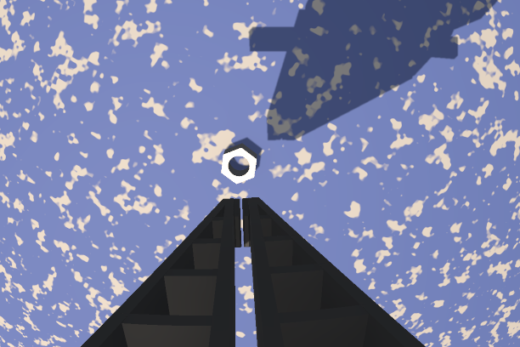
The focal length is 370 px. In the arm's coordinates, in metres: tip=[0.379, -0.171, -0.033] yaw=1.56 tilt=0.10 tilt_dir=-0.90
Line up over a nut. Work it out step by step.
Nut: pixel (235, 173)
Spot straight below the gripper: (248, 164)
Error right in the image ≈ -0.006 m
Error up in the image ≈ -0.003 m
Image right, in the arm's axes = (cos(yaw), sin(yaw)) = (cos(1.56), sin(1.56)) = (0.011, 1.000)
Image up, in the arm's axes = (-sin(yaw), cos(yaw)) = (-1.000, 0.011)
Move = error right × image right + error up × image up = -0.006 × (0.011, 1.000) + (-0.003) × (-1.000, 0.011) = (0.003, -0.006) m
Goal = tip + move = (0.379, -0.171) + (0.003, -0.006) = (0.382, -0.177) m
Length of the move = √(0.003² + (-0.006)²) = 0.007 m
Lined up already (within 0.02 m)? 0.007 < 0.02, so yes
